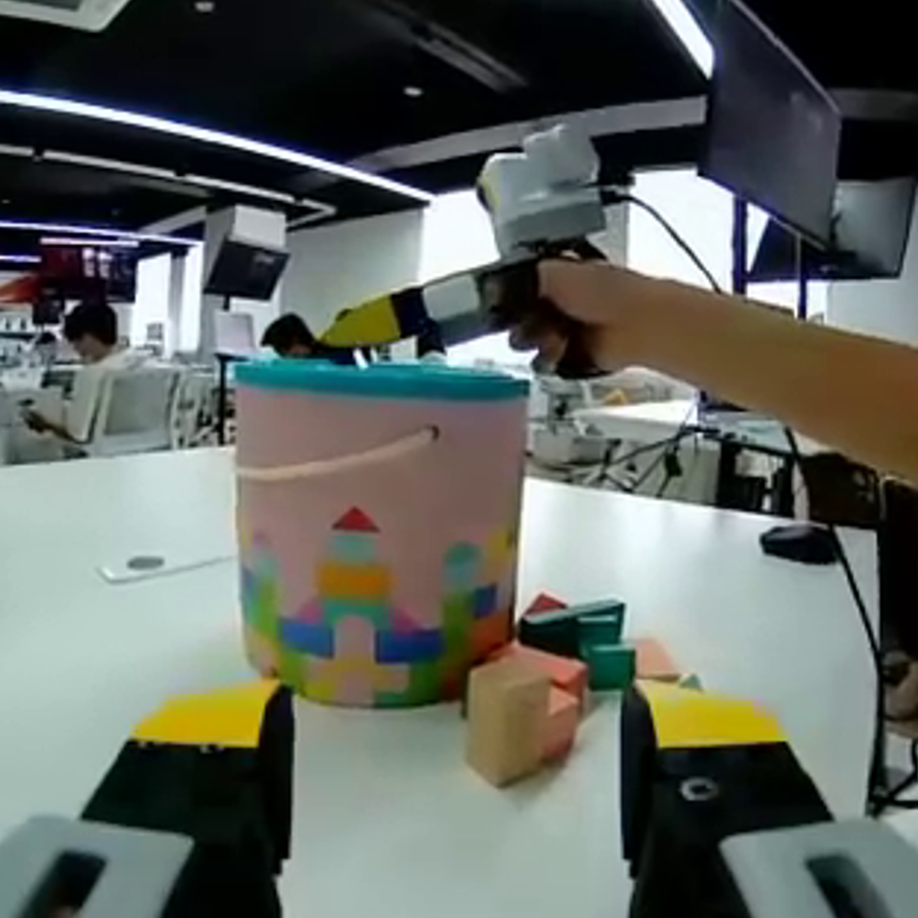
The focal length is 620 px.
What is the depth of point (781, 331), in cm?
32.5
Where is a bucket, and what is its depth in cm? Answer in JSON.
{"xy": [378, 472], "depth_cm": 32.9}
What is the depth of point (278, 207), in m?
6.218
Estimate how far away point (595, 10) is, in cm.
283.5
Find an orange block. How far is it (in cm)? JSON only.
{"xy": [651, 660], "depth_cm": 38.9}
